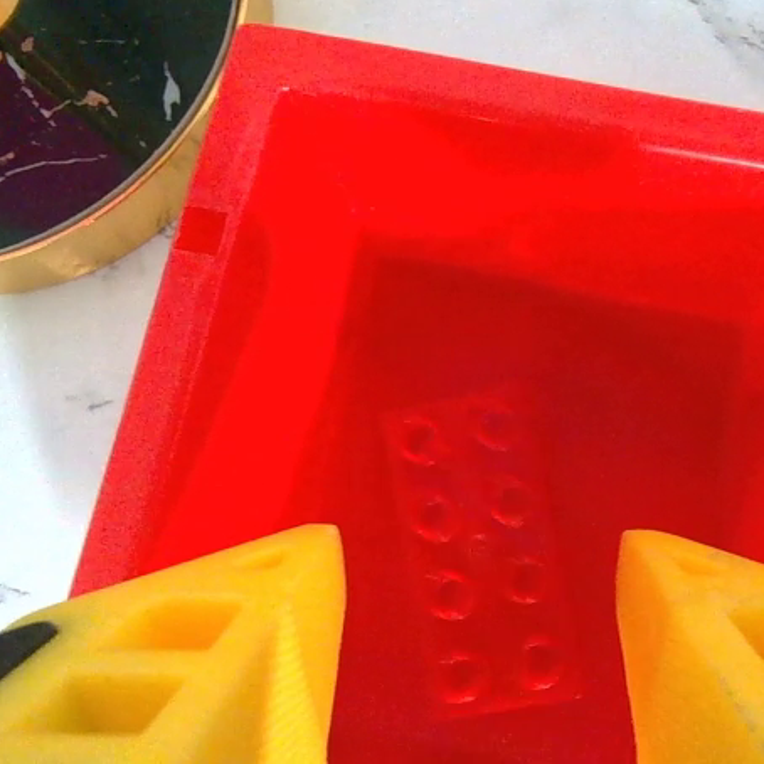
To move the round black-and-gold disc at pixel (58, 93) off the picture by the shortest route, should it be slid right or left?
A. right
B. left
B. left
From the camera's spot, on which side of the red oblong lego at pixel (470, 461) should I tell someone to look for the round black-and-gold disc at pixel (58, 93), left or right?
A. left
B. right
A. left
If you rotated this photo by 180 degrees, would the red oblong lego at pixel (470, 461) be the higher of the two, compared with the round black-and-gold disc at pixel (58, 93)?
A. no
B. yes
B. yes
